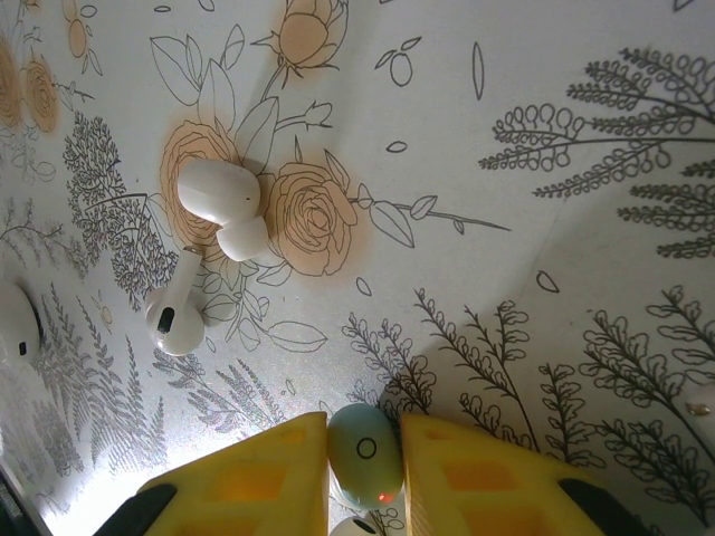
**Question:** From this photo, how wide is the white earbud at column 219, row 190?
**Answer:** I'd put it at 0.6 inches.

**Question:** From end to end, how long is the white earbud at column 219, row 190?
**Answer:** It's 1.0 inches long.

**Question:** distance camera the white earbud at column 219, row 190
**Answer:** Looks like 3.8 inches.

